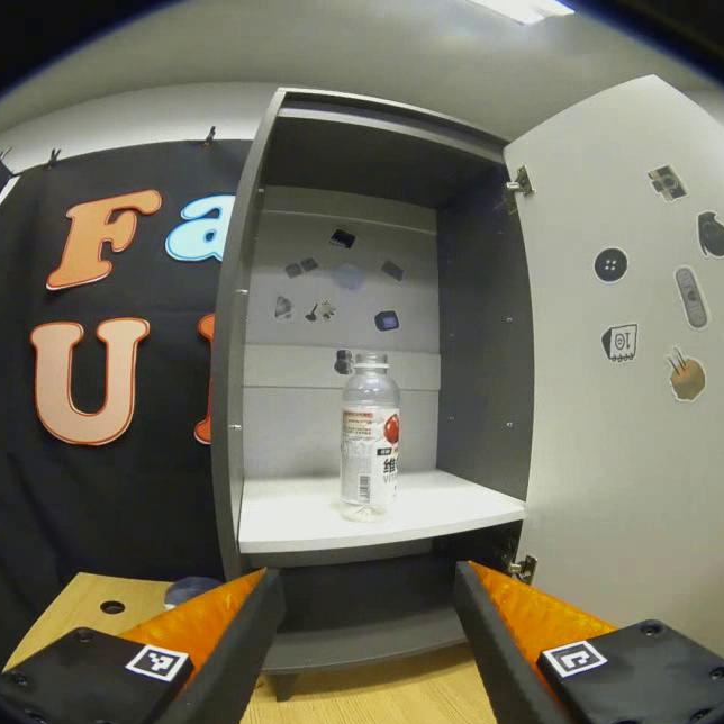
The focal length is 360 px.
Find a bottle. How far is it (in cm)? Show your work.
Location: (373, 395)
Endpoints: (342, 435), (398, 437)
Span in pixels = √((398 − 342)² + (437 − 435)²) = 56 px
True span ≈ 5.9 cm
Depth = focal length × true span ÷ span in pixels = 360 × 5.9 ÷ 56 = 37.9 cm
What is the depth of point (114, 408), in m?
0.601
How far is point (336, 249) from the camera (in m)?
0.601
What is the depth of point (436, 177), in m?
0.487
